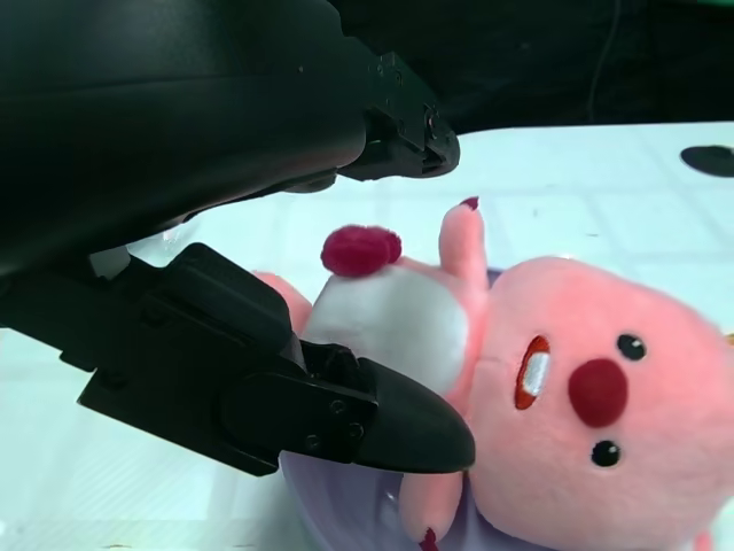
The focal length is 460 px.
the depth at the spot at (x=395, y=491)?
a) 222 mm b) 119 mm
a)
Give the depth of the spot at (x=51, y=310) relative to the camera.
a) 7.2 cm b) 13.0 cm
a)
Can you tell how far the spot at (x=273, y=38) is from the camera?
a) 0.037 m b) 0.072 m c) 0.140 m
b)
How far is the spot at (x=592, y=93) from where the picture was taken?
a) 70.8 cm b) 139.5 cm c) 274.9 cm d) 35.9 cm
a)
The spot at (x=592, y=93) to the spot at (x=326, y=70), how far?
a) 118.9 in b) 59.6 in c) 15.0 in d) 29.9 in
d)
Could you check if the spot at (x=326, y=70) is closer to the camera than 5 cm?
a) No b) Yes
a)
